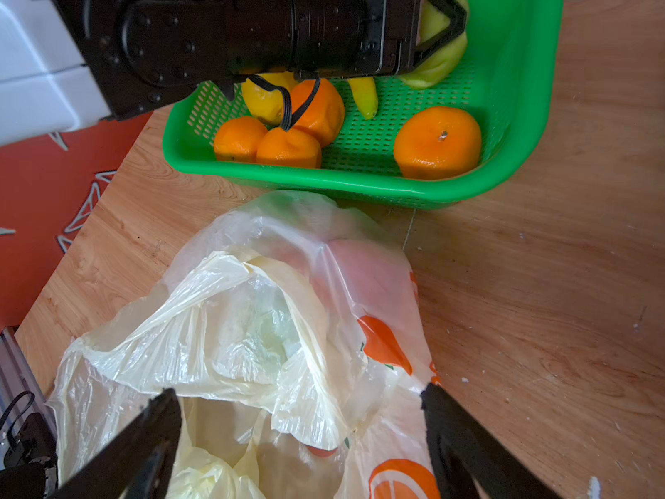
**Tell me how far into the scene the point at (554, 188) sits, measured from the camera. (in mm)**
Looks like 269 millimetres.

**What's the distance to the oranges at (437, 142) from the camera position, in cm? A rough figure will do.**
Looks like 25 centimetres.

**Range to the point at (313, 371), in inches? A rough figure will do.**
I'd say 7 inches.

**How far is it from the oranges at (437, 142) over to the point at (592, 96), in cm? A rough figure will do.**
The distance is about 16 centimetres.

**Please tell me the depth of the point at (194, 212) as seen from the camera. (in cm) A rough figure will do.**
Somewhere near 40 centimetres.

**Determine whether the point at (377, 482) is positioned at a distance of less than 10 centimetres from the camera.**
no

